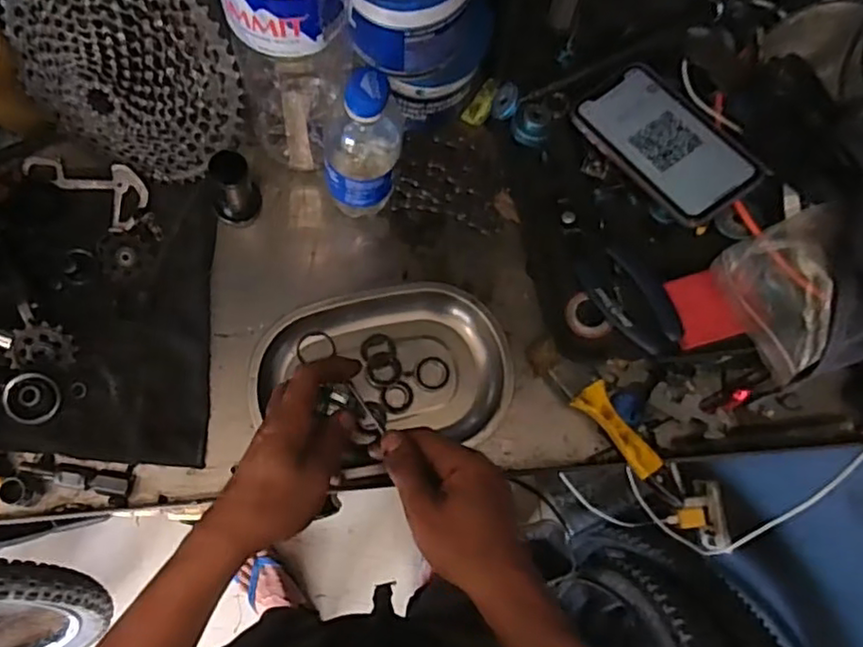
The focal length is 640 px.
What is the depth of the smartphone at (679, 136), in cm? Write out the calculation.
Edge pixels: (604, 91), (732, 202)
Actual size parallel to the image plane ~ 14.1 cm
Size in pixels = sqrt((732 - 604)**2 + (202 - 91)**2) = 169 px
Depth = focal length * actual size / size in pixels = 640 * 14.1 / 169 = 53.4 cm
